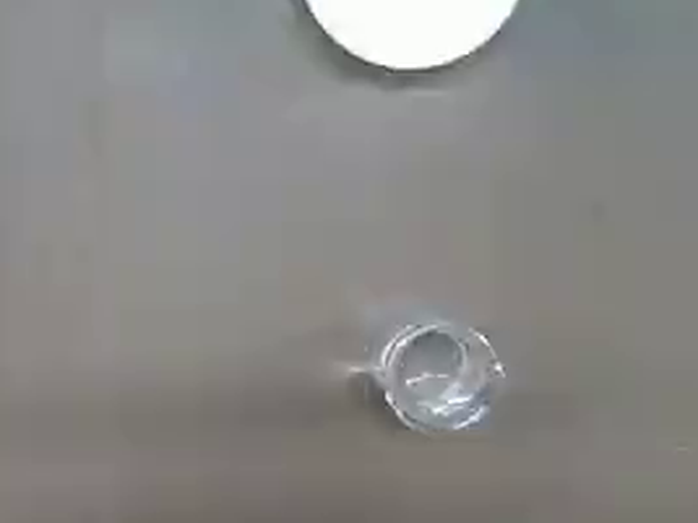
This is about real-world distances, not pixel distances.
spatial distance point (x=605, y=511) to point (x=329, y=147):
27.4cm
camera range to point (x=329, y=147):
58.8cm
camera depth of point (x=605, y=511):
63.1cm
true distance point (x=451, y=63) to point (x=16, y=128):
25.0cm
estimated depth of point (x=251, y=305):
58.9cm
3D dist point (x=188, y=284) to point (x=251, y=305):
3.8cm
